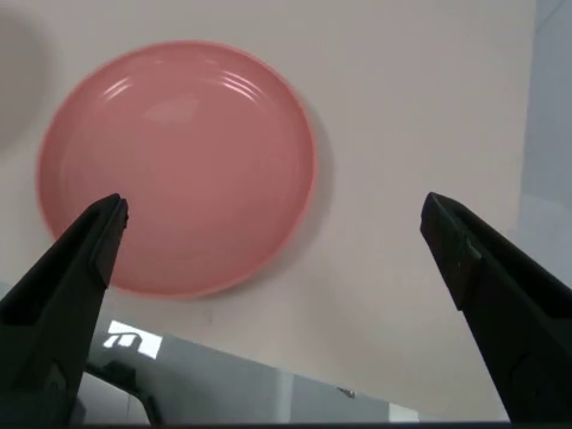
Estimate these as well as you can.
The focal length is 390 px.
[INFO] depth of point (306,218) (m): 0.25
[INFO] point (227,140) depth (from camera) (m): 0.26
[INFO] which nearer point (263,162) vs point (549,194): point (263,162)
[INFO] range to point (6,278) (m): 0.23
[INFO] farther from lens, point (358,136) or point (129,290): point (358,136)
